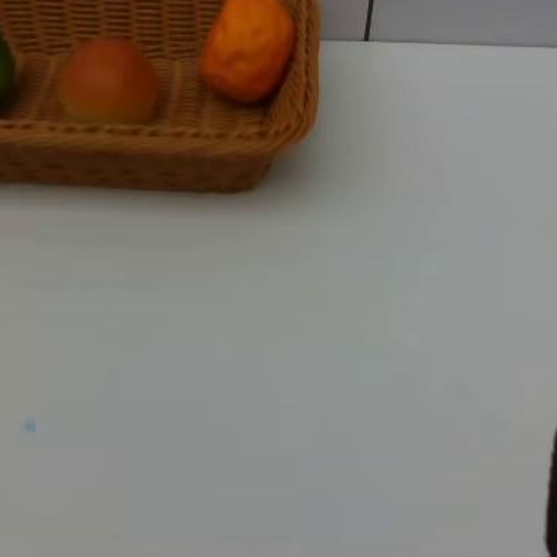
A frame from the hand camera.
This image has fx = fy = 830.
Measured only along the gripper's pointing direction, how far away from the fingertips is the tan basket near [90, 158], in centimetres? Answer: 41.1 cm
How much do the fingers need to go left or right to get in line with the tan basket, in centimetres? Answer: left by 7.9 cm
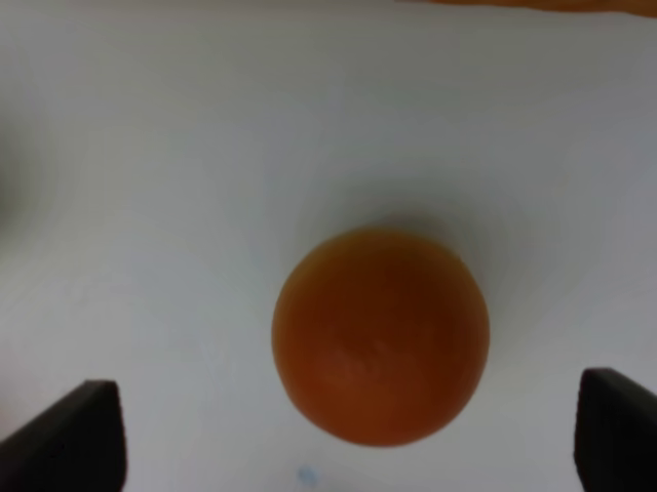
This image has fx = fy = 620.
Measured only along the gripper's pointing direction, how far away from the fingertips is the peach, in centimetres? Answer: 5.6 cm
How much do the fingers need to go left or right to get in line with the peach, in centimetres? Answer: right by 1.0 cm
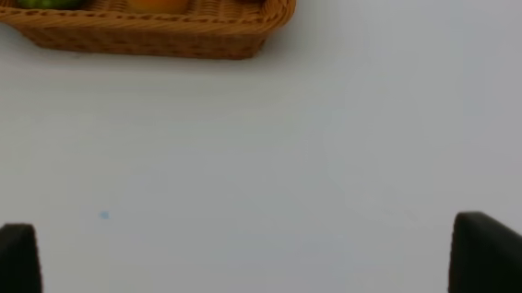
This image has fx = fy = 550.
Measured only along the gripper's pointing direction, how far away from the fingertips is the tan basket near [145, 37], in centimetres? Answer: 41.2 cm
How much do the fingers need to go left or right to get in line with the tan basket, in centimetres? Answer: left by 7.9 cm
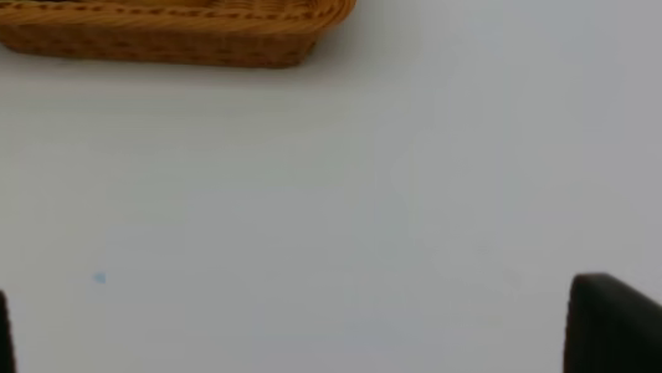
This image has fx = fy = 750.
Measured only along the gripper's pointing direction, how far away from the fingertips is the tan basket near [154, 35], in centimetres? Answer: 40.8 cm
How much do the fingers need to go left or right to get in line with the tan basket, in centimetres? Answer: left by 7.9 cm
